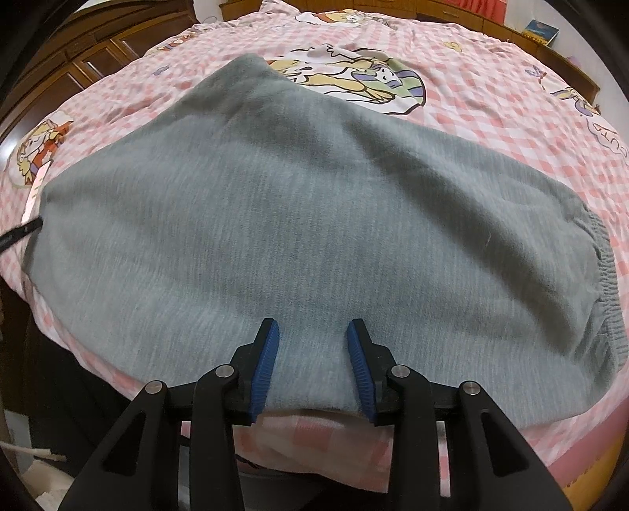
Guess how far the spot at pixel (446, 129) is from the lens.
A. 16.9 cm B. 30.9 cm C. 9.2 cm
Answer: A. 16.9 cm
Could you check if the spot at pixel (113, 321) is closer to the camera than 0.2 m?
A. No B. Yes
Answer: B. Yes
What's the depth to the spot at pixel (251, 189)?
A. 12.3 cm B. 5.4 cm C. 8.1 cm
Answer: A. 12.3 cm
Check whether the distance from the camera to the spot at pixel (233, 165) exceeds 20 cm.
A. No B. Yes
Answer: A. No
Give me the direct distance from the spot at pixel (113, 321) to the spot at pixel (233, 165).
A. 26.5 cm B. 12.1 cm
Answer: B. 12.1 cm
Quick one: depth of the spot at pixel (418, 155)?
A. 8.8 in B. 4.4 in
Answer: B. 4.4 in
